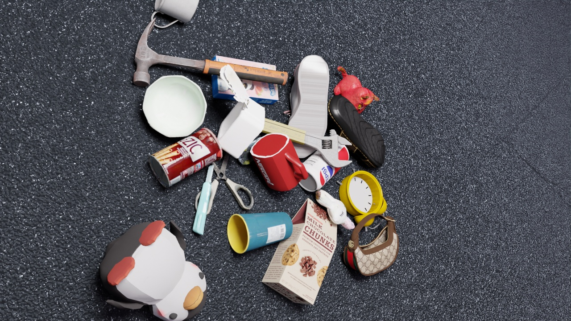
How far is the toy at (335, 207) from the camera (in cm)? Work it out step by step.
Endpoints: (320, 189), (349, 229)
True size ≈ 11.4 cm
Size in pixels = √((349 − 320)² + (229 − 189)²) = 49 px
Focal length ≈ 410 px
Depth = focal length × true size ÷ size in pixels = 410 × 11.4 ÷ 49 = 95.4 cm
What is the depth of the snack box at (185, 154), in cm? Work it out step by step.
Endpoints: (154, 174), (217, 140)
True size ≈ 13.8 cm
Size in pixels = √((217 − 154)² + (174 − 140)²) = 72 px
Depth = focal length × true size ÷ size in pixels = 410 × 13.8 ÷ 72 = 78.6 cm
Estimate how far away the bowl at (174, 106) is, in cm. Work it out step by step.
Endpoints: (142, 106), (206, 106)
True size ≈ 12.5 cm
Size in pixels = 206 − 142 = 64 px
Depth = focal length × true size ÷ size in pixels = 410 × 12.5 ÷ 64 = 80.1 cm
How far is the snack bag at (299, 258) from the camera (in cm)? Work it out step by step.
Endpoints: (325, 210), (284, 297)
True size ≈ 20.8 cm
Size in pixels = √((325 − 284)² + (297 − 210)²) = 96 px
Depth = focal length × true size ÷ size in pixels = 410 × 20.8 ÷ 96 = 88.8 cm
